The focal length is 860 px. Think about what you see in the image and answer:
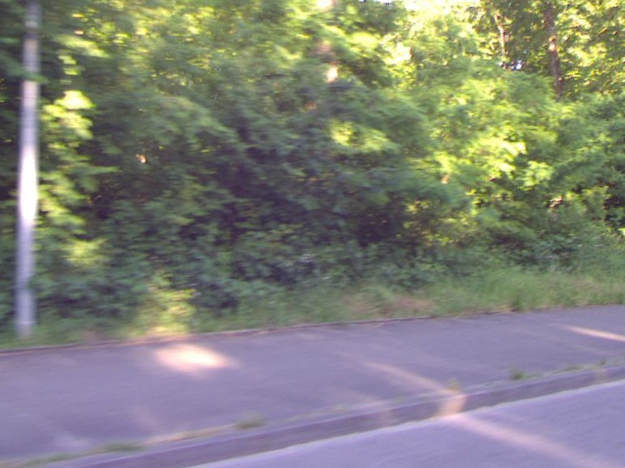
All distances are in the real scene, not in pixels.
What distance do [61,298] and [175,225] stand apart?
2.54 meters

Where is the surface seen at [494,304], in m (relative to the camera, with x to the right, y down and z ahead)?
(2.97, 1.13, 14.75)

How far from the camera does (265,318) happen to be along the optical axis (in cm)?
1134

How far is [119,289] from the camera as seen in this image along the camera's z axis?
10.0m

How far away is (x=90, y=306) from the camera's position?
10.2 metres

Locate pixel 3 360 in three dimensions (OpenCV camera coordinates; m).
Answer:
(-2.95, 1.18, 7.96)

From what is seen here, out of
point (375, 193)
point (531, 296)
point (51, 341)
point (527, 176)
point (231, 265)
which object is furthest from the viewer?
point (527, 176)

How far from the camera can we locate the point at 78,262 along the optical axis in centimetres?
1049

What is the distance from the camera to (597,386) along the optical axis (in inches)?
364

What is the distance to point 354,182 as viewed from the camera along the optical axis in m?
13.0

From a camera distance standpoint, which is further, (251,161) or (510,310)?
(510,310)

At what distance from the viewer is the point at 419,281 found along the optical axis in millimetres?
14790

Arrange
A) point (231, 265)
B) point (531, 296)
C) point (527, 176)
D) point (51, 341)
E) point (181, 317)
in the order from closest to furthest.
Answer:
point (51, 341) < point (181, 317) < point (231, 265) < point (531, 296) < point (527, 176)

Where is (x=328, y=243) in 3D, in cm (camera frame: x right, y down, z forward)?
(23, 15, 1426)

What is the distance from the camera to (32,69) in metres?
9.83

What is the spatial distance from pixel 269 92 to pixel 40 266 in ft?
15.0

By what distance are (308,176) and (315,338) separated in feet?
10.2

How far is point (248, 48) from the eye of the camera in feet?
37.0

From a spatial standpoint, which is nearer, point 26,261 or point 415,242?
point 26,261

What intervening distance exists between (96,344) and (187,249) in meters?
3.07

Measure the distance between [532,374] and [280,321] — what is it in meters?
3.53

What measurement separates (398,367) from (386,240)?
6592 mm

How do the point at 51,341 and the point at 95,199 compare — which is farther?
the point at 95,199
